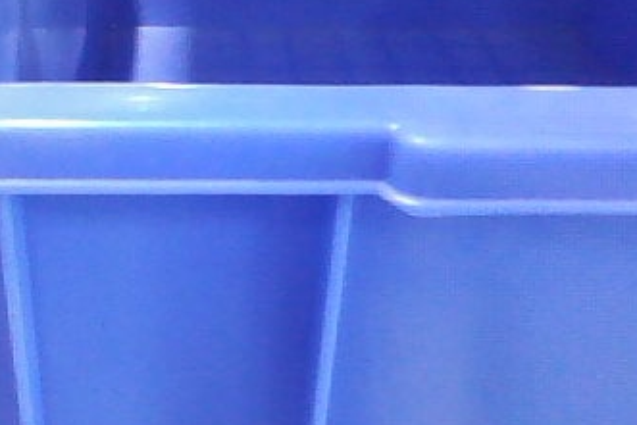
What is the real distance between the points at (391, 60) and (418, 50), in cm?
2.6
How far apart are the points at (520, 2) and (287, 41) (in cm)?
16.0
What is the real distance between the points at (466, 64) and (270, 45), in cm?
12.4
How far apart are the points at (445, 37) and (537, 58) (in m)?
0.061
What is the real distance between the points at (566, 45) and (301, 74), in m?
0.181
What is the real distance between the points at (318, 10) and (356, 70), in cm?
7.0
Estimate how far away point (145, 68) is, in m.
0.593
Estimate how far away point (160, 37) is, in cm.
64.0
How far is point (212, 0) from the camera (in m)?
0.637
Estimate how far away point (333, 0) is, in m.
0.630
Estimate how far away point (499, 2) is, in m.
0.634
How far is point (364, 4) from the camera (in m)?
0.631
